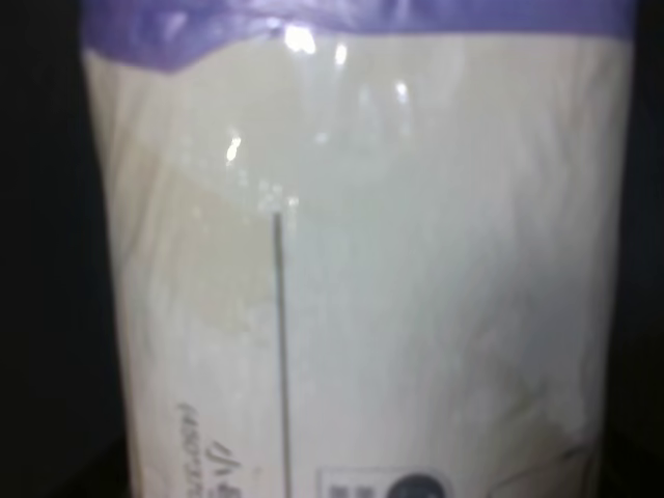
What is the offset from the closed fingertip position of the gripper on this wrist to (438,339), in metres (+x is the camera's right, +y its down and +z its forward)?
(0.012, -0.018, -0.035)

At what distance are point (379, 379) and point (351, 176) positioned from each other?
2.7 centimetres

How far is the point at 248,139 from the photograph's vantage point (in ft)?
0.260

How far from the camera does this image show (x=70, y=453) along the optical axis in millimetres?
175

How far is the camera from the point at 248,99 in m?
0.079

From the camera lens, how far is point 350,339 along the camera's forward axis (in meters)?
0.083

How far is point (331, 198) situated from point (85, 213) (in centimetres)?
11.1

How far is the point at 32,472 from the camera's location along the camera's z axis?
173 mm

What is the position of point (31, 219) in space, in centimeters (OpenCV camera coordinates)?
(-7.9, -0.8, 16.7)

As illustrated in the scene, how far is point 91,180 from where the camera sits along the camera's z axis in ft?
0.553

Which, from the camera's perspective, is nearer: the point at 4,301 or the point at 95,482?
the point at 95,482

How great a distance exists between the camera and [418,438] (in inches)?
3.41

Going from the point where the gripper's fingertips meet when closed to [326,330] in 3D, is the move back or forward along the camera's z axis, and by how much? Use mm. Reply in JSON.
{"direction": "back", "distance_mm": 38}

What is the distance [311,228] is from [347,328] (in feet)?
0.046

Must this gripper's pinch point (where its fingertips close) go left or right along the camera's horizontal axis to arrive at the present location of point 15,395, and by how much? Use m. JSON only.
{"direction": "left", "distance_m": 0.088}

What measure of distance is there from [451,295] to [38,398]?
0.134 m

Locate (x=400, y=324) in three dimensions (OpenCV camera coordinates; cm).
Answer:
(0.9, 1.0, 8.4)

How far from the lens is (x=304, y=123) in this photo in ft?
0.258

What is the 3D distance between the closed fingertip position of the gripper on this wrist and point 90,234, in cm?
9.1

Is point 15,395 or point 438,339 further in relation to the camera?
point 15,395

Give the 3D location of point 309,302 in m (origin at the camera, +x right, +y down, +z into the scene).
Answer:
(-0.003, 0.007, 0.082)

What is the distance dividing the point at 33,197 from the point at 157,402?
100 mm

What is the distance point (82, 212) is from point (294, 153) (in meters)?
0.109

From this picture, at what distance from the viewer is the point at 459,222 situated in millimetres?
83
